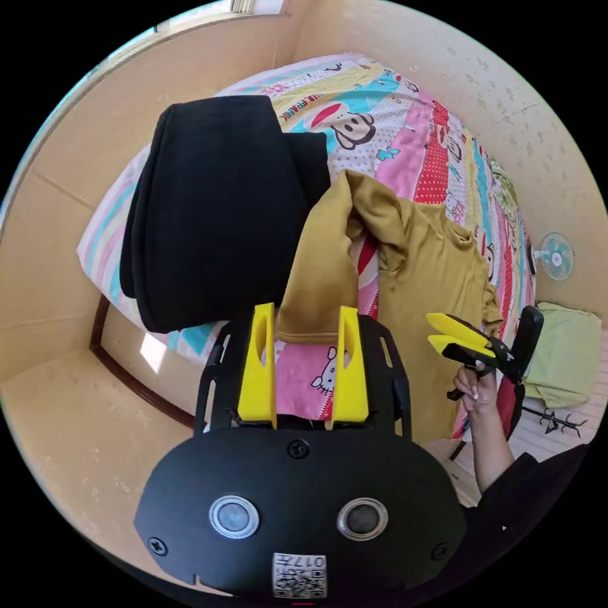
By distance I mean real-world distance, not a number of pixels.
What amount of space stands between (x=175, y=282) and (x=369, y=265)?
0.29m

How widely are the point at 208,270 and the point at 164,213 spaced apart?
2.88 inches

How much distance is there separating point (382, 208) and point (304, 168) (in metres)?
0.14

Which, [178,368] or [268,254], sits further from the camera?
[178,368]

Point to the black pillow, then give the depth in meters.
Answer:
(209, 209), 0.137 meters

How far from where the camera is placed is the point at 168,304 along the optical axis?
14.6 cm

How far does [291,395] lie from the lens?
26.3 centimetres

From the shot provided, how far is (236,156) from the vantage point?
0.13m

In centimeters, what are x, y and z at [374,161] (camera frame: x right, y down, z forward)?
(15.3, -33.3, 29.9)

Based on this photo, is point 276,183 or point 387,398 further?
point 276,183

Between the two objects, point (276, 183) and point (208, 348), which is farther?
point (208, 348)

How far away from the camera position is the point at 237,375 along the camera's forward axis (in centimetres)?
7.5

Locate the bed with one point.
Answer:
(405,127)

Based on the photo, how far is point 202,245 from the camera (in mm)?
143

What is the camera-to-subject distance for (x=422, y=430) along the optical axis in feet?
1.14

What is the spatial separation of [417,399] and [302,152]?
0.52m

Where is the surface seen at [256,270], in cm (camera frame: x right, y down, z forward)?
(-5.1, -4.0, 17.6)

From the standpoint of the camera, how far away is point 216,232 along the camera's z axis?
0.477 ft

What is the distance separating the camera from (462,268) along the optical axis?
1.113ft
